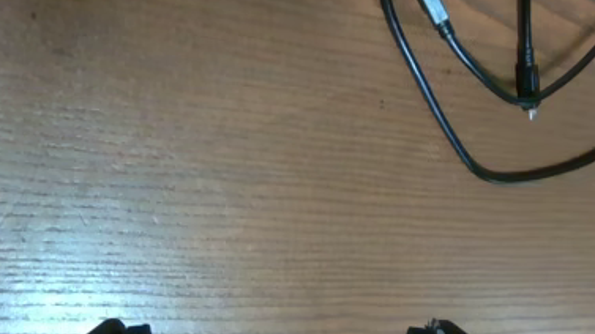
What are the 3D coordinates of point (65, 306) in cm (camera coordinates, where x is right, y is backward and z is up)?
(-8.8, -19.0, -5.3)

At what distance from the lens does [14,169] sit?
171 mm

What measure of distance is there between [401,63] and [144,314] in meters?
0.15

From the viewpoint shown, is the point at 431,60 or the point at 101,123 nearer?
the point at 101,123

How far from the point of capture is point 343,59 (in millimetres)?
216

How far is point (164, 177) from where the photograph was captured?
19.5 centimetres

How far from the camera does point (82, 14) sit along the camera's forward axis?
0.557 feet

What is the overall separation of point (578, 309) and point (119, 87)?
30.9cm

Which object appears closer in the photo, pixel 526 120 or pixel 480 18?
pixel 480 18

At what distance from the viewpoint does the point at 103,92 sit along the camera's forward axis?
17.8cm

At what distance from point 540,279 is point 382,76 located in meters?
0.17

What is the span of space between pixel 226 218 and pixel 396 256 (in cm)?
9.3

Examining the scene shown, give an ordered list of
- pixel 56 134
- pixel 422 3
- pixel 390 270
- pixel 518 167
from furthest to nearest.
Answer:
pixel 518 167 > pixel 390 270 > pixel 422 3 > pixel 56 134

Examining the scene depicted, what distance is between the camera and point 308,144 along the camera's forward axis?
0.719ft

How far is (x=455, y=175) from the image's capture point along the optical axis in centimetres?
25.9

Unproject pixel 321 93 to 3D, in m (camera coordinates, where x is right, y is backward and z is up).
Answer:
(0.010, -0.216, 0.031)

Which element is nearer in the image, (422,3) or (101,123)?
(101,123)

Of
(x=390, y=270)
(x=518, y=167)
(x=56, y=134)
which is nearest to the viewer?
(x=56, y=134)

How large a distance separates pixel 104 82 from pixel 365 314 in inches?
6.43

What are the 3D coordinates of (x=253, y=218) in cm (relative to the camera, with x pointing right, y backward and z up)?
(-1.9, -21.5, -2.2)

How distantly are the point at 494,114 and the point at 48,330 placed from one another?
0.736 ft

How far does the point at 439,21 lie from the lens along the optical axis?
229mm

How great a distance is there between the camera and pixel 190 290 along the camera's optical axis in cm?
21.1
